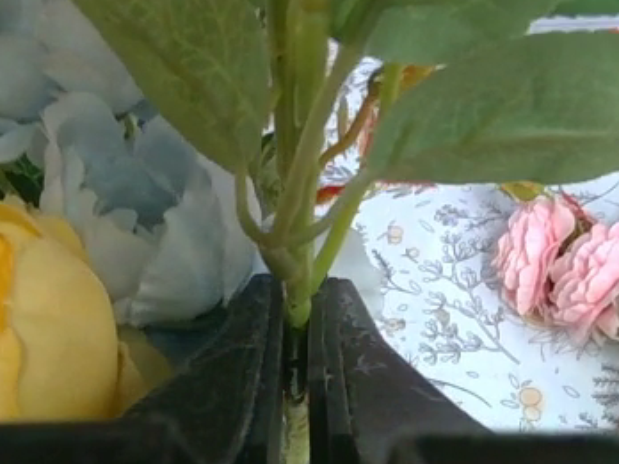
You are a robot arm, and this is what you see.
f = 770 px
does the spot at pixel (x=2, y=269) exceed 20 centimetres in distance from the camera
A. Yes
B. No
B.
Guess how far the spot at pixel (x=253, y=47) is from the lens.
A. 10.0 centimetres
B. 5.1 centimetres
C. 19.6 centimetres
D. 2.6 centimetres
A.
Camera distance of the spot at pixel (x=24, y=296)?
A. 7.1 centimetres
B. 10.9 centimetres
B.
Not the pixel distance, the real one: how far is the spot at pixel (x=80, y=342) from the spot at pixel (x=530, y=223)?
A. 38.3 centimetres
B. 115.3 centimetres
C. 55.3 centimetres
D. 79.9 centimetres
A.
